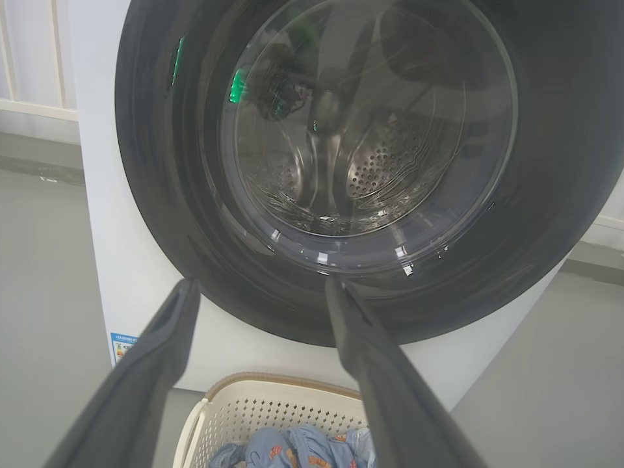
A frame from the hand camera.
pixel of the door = (168, 195)
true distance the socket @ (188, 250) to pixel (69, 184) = no socket in this image
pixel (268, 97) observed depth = 0.340 m
